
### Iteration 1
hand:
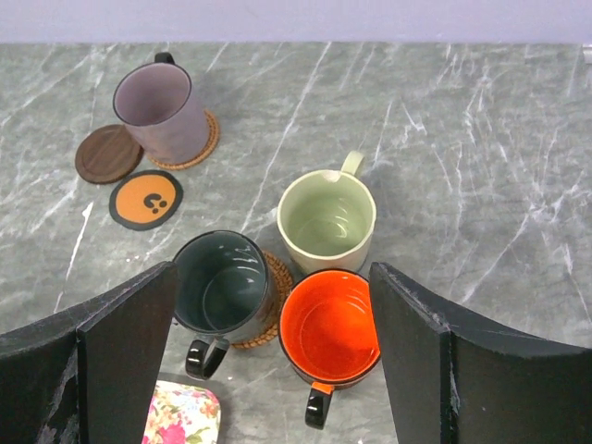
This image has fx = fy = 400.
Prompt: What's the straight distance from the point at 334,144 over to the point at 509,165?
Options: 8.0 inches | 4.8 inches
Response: 8.0 inches

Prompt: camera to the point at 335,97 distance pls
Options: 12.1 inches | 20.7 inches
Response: 20.7 inches


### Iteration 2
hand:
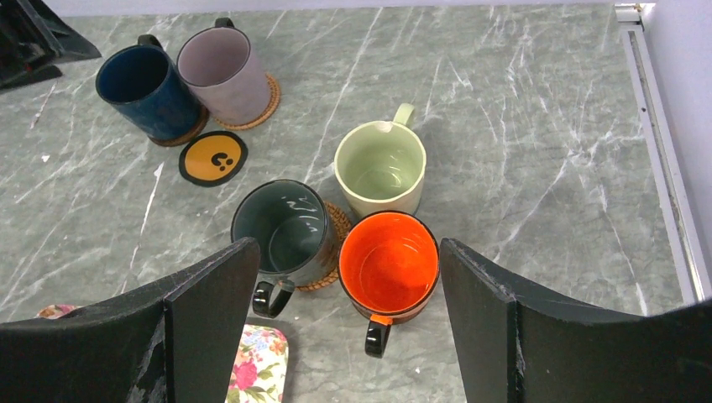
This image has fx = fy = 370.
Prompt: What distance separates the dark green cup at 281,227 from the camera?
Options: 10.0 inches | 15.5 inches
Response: 15.5 inches

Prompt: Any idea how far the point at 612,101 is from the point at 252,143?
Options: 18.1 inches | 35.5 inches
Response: 18.1 inches


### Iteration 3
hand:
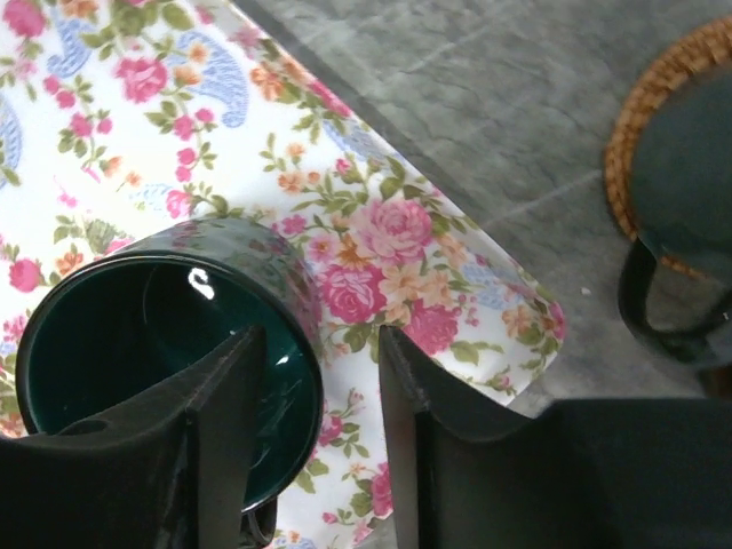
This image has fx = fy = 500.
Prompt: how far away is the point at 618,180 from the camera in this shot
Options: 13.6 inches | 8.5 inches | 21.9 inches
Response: 8.5 inches

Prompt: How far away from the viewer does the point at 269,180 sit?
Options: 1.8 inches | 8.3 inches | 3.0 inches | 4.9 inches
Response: 8.3 inches

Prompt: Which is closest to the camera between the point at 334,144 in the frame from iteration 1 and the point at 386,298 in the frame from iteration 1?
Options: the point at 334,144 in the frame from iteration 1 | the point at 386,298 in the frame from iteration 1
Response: the point at 386,298 in the frame from iteration 1


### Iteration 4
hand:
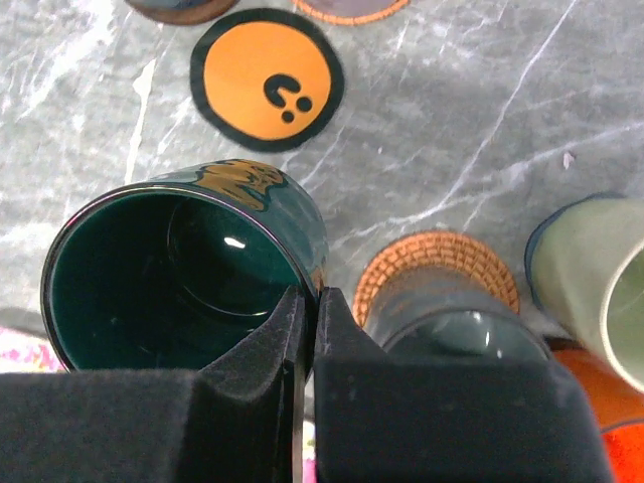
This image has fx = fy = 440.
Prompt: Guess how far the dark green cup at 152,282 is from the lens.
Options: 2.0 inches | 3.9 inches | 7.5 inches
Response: 7.5 inches

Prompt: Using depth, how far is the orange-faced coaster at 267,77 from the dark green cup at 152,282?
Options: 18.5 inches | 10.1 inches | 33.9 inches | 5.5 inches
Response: 5.5 inches

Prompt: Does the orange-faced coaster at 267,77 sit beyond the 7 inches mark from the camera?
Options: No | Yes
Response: Yes

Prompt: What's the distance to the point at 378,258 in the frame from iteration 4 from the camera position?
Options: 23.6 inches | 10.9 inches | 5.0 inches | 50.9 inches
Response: 10.9 inches

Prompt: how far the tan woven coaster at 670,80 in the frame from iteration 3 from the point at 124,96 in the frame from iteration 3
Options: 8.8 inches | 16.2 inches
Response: 8.8 inches

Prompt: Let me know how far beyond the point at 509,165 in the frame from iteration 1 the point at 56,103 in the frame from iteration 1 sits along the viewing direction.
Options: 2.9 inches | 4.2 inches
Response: 4.2 inches

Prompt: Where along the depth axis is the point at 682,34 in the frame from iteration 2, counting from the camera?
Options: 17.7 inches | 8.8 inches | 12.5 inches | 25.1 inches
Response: 17.7 inches

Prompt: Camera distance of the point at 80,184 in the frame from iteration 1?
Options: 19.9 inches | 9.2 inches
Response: 19.9 inches

